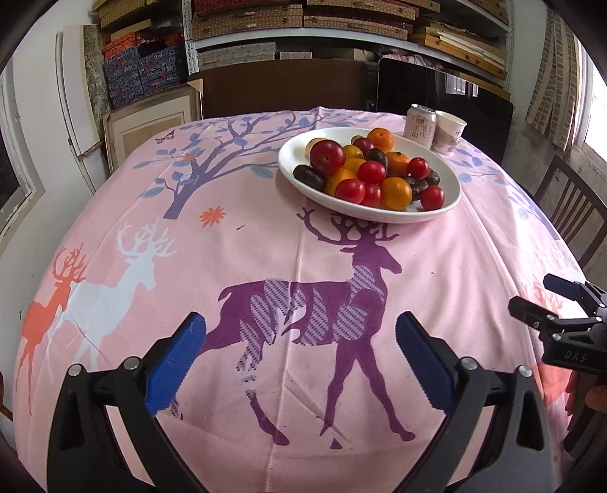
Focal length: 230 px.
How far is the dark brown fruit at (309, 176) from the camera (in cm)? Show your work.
True span ~ 3.7 cm
Edge pixels: (294, 168), (324, 184)
Span in the image = sqrt((324 - 294)**2 + (184 - 168)**2) = 34 px
Depth = focal length * true span / span in the image = 230 * 3.7 / 34 = 25.0 cm
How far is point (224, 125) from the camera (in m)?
0.47
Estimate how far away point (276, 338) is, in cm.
16.5
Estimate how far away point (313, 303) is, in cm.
18.4
